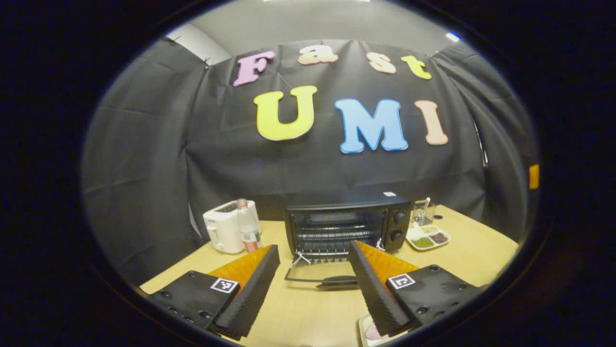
distance from camera to the white toaster seen at <222, 231>: 43.3 cm
the white toaster seen at <222, 231> to the electric oven seen at <347, 224> dist: 44.1 cm
sensor-to-electric oven seen at <347, 224> distance: 51.8 cm
